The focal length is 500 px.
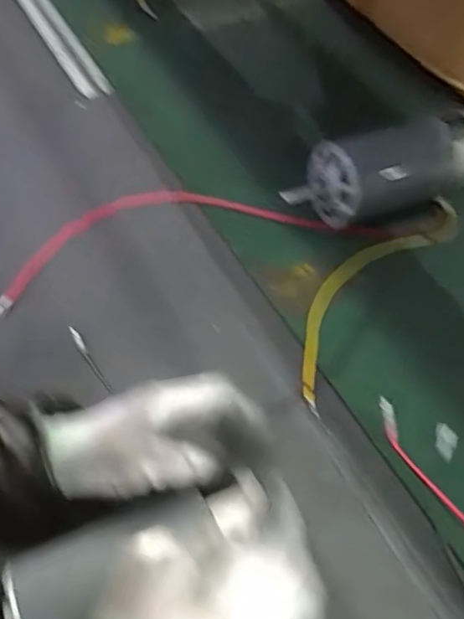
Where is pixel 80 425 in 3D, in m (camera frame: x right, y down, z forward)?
(-0.095, 0.074, 0.299)

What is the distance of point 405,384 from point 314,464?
0.382 ft

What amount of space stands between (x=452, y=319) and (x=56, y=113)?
540mm

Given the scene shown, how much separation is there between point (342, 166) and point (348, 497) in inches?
12.91

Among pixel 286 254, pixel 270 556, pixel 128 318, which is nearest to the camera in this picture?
pixel 270 556

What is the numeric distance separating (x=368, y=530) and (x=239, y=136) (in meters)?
0.531

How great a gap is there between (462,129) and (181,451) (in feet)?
1.541

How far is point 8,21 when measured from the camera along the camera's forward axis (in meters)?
0.836

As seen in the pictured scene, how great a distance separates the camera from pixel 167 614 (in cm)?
19.7

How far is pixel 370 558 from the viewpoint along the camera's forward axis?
35.1 cm

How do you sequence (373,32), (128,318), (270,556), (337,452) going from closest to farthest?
(270,556)
(337,452)
(128,318)
(373,32)

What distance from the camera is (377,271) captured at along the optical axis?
0.550 metres

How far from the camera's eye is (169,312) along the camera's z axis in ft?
1.631

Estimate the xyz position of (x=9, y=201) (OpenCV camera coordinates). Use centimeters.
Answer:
(-28.8, -12.9, 67.6)

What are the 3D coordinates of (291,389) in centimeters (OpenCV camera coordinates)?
(5.2, 7.5, 43.8)

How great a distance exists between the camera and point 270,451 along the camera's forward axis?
30.8 cm

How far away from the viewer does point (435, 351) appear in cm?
48.0

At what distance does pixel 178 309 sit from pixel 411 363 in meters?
0.225

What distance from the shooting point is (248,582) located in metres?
0.208

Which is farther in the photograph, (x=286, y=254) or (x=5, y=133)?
(x=5, y=133)

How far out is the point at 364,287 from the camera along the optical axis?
53.0 cm

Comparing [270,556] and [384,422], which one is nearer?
[270,556]

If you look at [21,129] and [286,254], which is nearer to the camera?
[286,254]
